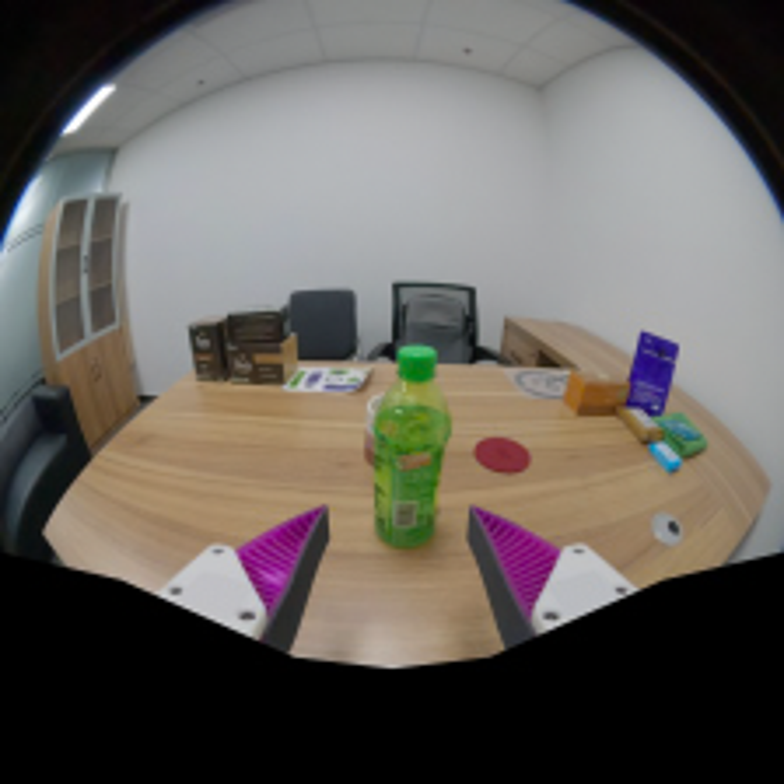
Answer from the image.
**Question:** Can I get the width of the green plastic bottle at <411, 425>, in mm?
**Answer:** around 53 mm

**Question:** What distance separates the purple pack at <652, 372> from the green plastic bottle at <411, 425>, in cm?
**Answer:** around 65.1 cm

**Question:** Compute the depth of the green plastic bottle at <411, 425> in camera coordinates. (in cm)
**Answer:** around 22.7 cm

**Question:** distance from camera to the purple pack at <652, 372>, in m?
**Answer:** around 0.508 m

